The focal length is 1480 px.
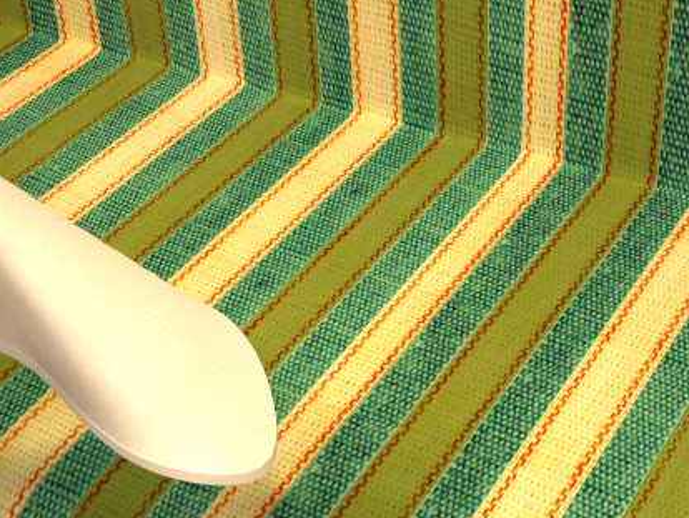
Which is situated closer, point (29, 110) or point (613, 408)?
point (613, 408)

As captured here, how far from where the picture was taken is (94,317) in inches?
35.6

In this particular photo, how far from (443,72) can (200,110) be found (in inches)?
10.7

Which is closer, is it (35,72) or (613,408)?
(613,408)

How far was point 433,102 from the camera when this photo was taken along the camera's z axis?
1.50m

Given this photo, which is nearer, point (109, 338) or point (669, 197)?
point (109, 338)

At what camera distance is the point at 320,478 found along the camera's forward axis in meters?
1.11

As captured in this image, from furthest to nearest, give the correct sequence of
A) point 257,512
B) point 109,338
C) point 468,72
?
point 468,72 → point 257,512 → point 109,338

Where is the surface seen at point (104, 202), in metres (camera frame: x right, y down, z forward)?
(-0.23, -0.05, 1.44)

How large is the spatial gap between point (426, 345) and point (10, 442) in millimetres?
345

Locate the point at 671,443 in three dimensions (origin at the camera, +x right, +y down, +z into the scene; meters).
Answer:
(0.25, 0.14, 1.12)

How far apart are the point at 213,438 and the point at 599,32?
62 cm

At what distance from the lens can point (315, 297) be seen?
1299 mm

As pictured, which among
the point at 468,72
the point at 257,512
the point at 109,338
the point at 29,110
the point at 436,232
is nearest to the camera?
the point at 109,338

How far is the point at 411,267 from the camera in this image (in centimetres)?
133

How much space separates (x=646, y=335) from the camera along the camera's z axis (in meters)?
1.23

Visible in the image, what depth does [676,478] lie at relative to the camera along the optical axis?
1.08 m

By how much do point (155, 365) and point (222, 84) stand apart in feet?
2.47

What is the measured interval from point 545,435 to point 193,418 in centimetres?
32

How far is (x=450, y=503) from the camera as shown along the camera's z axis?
1.08 meters

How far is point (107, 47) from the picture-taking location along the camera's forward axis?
5.58 ft

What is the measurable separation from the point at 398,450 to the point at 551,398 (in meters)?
0.13

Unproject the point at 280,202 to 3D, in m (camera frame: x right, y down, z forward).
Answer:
(-0.06, -0.05, 1.43)
